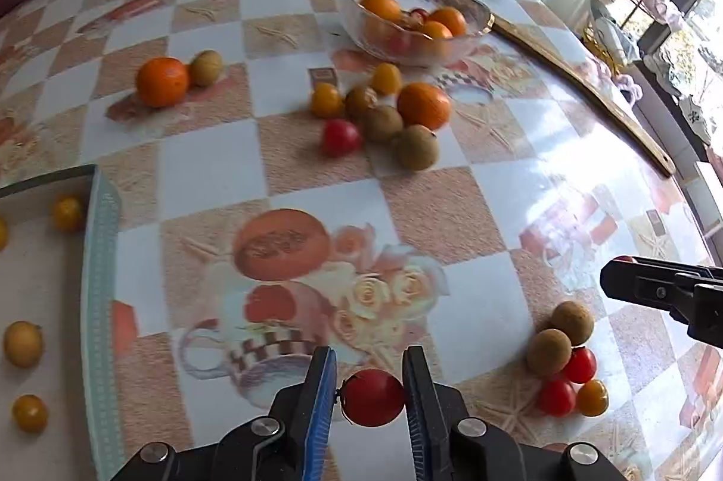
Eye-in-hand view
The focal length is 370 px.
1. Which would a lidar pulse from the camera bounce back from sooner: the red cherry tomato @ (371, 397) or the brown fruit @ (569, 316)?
the red cherry tomato
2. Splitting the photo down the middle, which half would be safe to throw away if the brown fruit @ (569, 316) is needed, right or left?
left
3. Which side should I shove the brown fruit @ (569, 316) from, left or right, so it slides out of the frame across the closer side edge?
left
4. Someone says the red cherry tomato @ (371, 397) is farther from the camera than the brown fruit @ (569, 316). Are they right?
no
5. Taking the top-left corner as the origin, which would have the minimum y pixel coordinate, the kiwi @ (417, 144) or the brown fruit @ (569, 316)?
the kiwi
